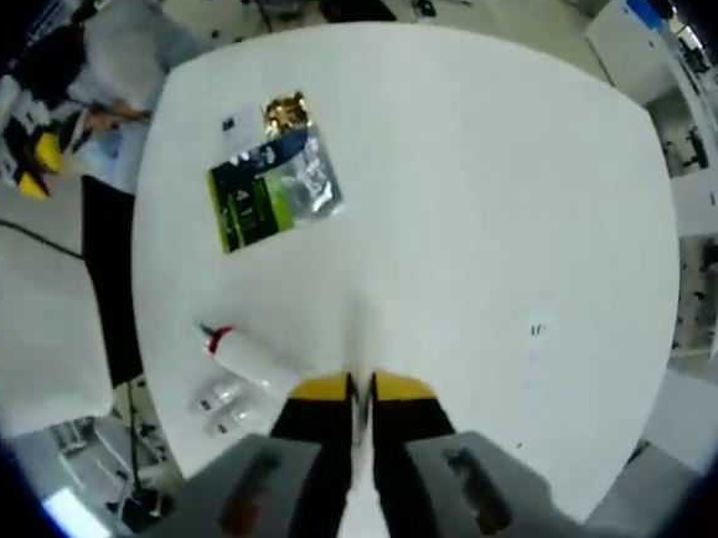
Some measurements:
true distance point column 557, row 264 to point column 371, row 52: 15.6 in.
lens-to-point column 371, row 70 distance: 11.0 in.
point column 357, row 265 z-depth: 11.2 in.
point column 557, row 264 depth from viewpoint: 10.8 in.
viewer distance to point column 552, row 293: 10.8 in.
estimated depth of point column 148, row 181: 11.6 in.
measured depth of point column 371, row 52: 11.0 in.
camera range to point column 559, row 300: 10.8 in.
